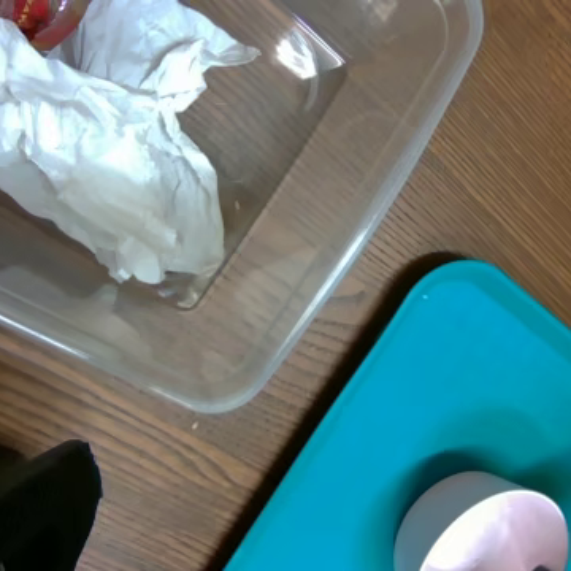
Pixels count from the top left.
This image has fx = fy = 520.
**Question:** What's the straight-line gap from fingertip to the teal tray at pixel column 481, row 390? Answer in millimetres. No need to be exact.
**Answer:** approx 272 mm

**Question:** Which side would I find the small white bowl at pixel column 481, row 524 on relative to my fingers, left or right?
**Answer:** The small white bowl? right.

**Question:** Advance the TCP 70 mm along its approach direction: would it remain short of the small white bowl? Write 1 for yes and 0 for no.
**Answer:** 1

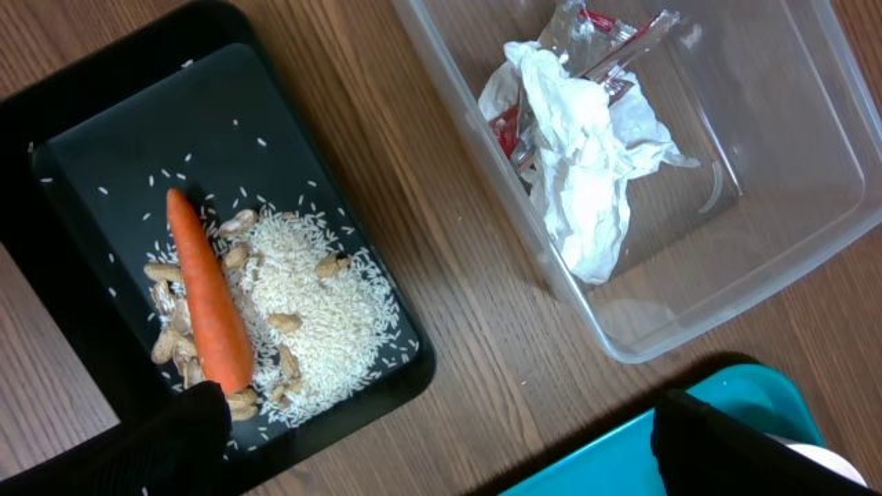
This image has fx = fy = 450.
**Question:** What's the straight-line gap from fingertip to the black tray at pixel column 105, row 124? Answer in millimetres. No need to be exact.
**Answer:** approx 317 mm

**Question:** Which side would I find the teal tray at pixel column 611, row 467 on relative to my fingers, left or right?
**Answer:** The teal tray at pixel column 611, row 467? right.

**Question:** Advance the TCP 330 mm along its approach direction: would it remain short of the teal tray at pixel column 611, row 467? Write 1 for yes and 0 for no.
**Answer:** 0

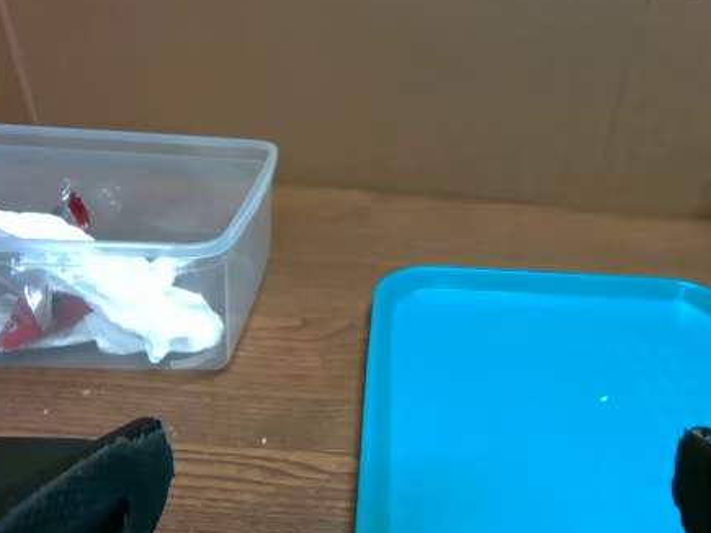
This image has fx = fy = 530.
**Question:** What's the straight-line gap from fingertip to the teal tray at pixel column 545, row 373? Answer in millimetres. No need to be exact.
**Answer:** approx 285 mm

